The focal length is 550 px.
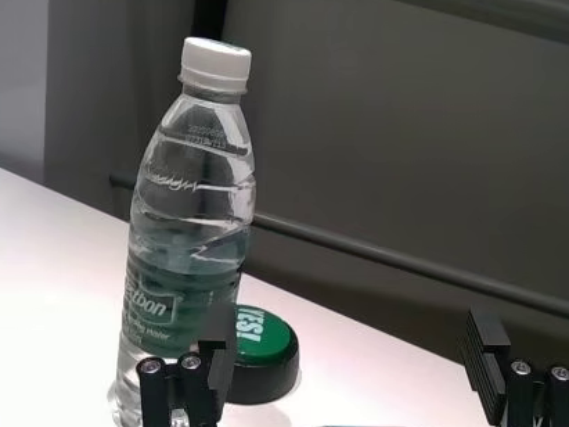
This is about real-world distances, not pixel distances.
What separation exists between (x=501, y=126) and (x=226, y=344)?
30.50 inches

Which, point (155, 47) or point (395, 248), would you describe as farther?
point (395, 248)

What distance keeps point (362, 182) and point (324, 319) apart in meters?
0.470

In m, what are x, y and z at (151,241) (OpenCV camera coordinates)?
(-0.058, 0.013, 0.241)

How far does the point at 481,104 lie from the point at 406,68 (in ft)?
0.412

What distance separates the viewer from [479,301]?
922mm

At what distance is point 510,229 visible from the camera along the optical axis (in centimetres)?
86.5

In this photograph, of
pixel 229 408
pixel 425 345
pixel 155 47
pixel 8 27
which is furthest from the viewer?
pixel 425 345

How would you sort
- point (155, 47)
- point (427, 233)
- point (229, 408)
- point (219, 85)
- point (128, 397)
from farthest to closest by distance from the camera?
point (427, 233)
point (155, 47)
point (229, 408)
point (128, 397)
point (219, 85)

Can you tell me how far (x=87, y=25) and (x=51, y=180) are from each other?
18.3 centimetres

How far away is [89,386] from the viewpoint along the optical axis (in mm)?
341

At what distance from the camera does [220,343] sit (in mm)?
149

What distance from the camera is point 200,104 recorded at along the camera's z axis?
236mm

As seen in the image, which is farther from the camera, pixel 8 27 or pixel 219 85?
pixel 8 27

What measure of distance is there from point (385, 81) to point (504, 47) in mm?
178

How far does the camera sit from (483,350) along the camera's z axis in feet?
0.489

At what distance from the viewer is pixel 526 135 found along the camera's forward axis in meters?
0.815

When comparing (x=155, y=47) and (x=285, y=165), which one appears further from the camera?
(x=285, y=165)

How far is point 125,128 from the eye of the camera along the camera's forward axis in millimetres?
800

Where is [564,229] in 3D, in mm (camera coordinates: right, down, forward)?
(444, 25, 840)

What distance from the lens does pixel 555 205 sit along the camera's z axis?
2.733 ft

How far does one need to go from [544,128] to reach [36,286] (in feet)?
2.353

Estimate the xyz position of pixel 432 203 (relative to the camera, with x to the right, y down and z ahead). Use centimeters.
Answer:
(24.4, -1.7, 88.9)
